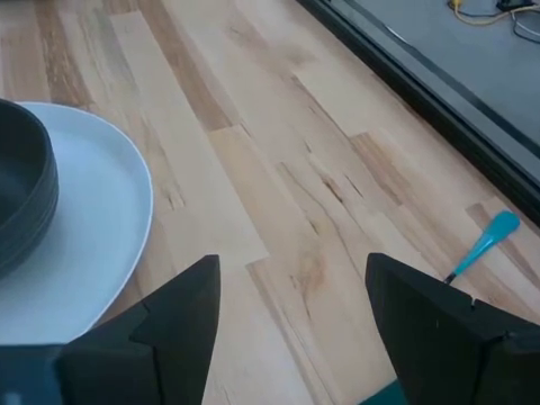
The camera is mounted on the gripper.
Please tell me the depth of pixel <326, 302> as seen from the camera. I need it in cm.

approximately 26.1 cm

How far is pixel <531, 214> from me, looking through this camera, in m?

approximately 0.321 m

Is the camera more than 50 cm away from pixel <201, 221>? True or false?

false

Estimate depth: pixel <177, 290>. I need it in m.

approximately 0.079 m

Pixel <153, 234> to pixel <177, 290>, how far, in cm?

approximately 21.7 cm

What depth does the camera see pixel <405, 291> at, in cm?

approximately 8.3 cm

